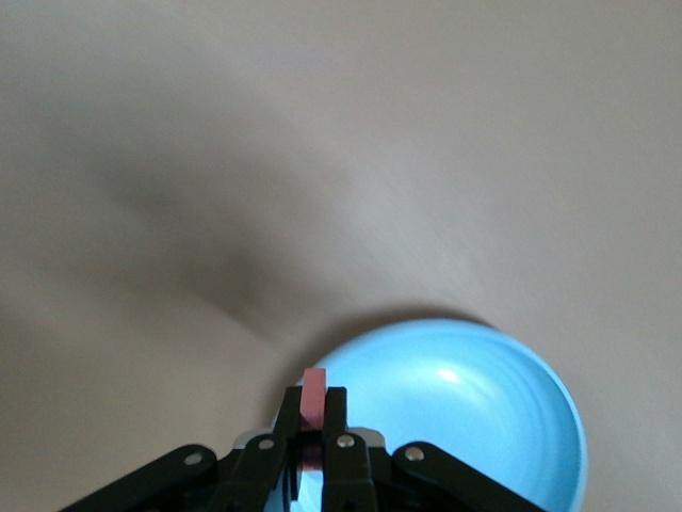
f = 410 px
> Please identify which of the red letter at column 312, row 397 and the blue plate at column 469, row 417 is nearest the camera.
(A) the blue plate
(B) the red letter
B
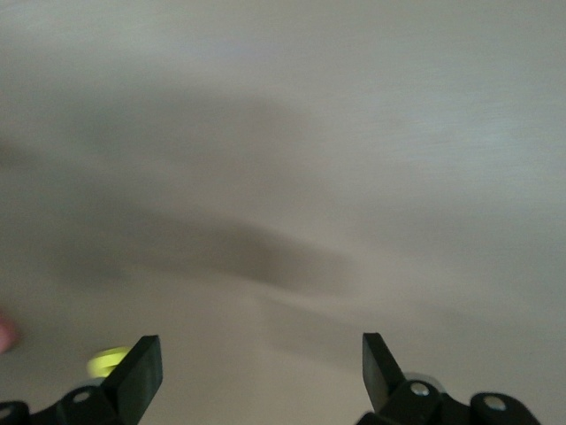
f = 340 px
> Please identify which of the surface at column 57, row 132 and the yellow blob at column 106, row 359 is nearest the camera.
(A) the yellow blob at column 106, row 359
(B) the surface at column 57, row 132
B
